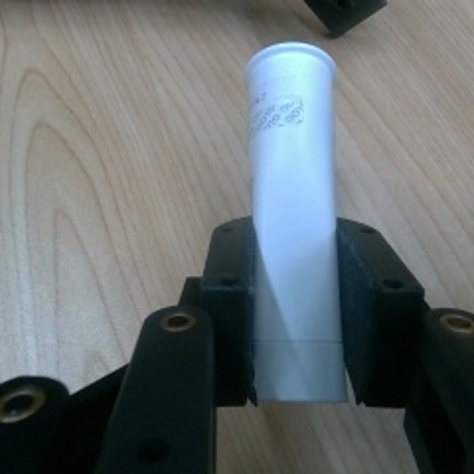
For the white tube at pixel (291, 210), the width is 20mm.
